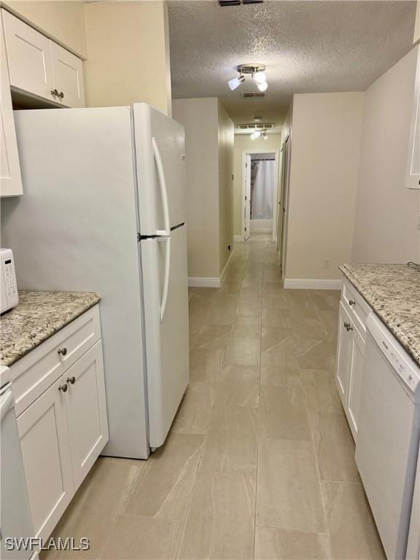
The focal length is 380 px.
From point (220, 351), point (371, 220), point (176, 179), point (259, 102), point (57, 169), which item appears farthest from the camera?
point (259, 102)

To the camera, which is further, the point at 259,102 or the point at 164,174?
the point at 259,102

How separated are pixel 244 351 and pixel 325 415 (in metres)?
1.04

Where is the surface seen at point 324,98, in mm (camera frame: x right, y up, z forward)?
(1383, 2205, 4566)

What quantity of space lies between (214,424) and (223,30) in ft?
8.58

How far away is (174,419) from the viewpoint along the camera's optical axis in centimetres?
238

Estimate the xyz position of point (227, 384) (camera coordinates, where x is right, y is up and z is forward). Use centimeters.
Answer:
(13, -78, 280)

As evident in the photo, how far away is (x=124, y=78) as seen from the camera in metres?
2.27

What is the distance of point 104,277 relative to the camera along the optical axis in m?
1.82

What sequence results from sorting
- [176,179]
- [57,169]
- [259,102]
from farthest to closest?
[259,102]
[176,179]
[57,169]

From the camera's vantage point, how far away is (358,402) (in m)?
1.90

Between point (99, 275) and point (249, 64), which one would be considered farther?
point (249, 64)

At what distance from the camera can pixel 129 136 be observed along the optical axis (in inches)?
64.7

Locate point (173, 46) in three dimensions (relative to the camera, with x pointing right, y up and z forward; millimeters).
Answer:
(-279, 1774, 2859)

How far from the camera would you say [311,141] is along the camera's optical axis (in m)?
4.71

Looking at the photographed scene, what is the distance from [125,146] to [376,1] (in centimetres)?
180

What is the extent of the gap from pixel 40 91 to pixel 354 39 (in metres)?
2.29

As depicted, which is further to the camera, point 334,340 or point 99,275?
point 334,340

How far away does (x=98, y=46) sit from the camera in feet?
7.39

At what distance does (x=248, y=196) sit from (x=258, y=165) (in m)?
2.91

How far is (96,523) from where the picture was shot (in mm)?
1653

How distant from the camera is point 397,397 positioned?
128 cm

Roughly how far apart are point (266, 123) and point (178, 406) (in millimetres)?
6027
